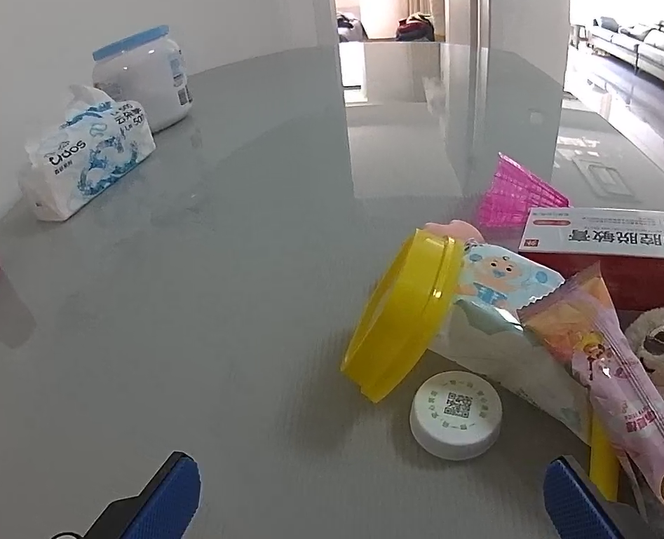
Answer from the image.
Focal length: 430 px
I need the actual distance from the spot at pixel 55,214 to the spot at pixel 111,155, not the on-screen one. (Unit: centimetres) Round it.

About 9 centimetres

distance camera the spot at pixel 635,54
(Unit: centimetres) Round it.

About 395 centimetres

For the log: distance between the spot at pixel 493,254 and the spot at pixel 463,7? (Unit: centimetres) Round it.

About 266 centimetres

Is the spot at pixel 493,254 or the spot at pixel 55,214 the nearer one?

The spot at pixel 493,254

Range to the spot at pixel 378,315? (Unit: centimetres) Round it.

About 15 centimetres

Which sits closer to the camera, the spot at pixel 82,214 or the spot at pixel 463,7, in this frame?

The spot at pixel 82,214

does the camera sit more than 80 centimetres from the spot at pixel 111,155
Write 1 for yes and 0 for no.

0

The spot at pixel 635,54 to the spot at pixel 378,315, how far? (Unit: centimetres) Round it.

About 604 centimetres

